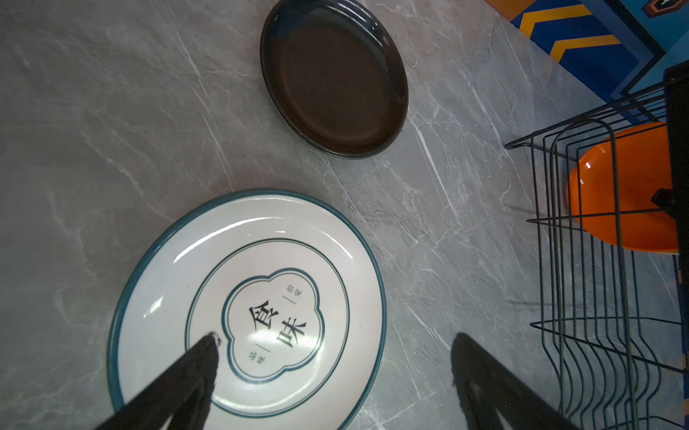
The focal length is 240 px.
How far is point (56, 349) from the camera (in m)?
0.158
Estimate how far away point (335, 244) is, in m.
0.196
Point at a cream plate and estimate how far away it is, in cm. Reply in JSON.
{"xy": [262, 271], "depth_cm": 17.9}
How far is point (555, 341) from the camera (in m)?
0.338
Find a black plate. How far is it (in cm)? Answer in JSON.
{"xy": [331, 60], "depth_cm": 24.3}
